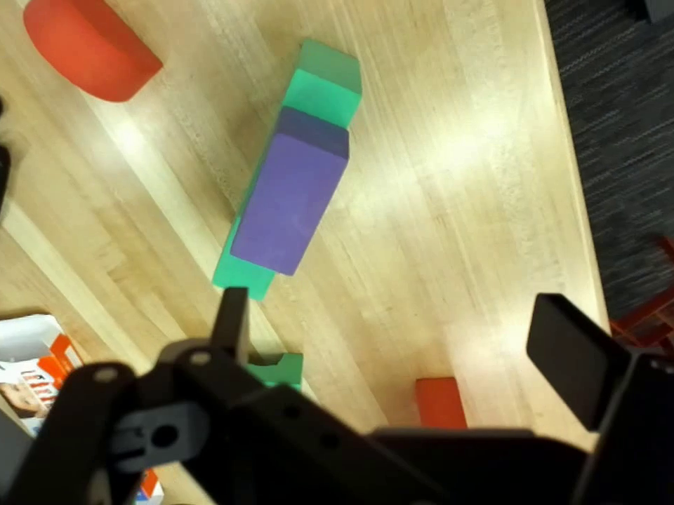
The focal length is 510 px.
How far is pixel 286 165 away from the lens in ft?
0.80

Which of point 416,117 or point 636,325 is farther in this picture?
point 636,325

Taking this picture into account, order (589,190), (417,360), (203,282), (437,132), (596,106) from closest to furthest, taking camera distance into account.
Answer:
(437,132) < (203,282) < (417,360) < (596,106) < (589,190)

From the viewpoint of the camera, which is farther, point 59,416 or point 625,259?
point 625,259

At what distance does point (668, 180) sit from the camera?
149.5 cm

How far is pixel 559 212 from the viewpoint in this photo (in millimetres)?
385

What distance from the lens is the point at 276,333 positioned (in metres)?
0.46

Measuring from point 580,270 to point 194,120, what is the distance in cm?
31.1

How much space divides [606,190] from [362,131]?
138.5 centimetres

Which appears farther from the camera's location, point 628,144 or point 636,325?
point 636,325

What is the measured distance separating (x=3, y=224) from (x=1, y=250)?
0.03 m

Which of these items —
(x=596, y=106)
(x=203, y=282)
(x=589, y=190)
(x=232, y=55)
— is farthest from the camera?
(x=589, y=190)

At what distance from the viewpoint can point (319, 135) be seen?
251 mm

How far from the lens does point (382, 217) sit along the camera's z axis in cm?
39.1

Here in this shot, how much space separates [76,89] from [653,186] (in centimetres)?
157.3

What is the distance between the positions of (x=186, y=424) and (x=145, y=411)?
0.01 m

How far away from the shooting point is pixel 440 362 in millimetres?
473

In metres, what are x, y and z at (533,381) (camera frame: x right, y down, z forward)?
(0.177, 0.118, 0.482)

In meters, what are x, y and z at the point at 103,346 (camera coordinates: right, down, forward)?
(-0.220, 0.089, 0.469)

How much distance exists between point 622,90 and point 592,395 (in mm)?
1463

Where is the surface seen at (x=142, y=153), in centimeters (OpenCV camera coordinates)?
(-14.2, -7.3, 36.7)

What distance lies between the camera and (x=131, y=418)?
102 millimetres

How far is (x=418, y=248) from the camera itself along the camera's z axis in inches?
15.98
